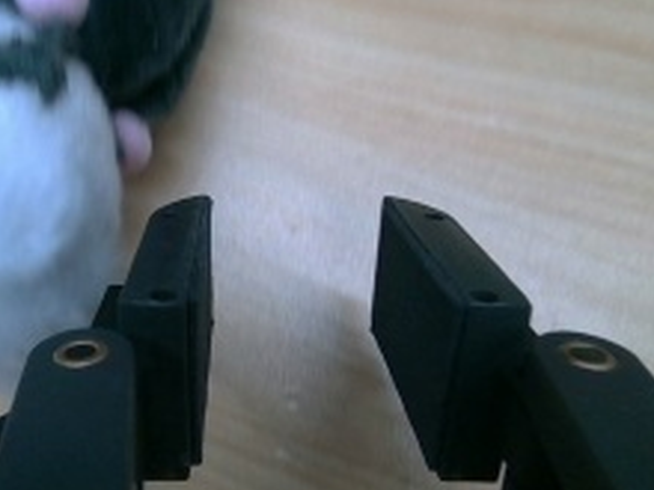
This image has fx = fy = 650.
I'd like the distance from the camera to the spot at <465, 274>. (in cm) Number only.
8.0
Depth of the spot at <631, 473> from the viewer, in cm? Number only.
5.7
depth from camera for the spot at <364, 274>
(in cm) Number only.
12.1
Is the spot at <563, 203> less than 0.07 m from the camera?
No.
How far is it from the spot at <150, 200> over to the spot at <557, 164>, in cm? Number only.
8.2
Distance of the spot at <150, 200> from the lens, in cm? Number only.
12.2
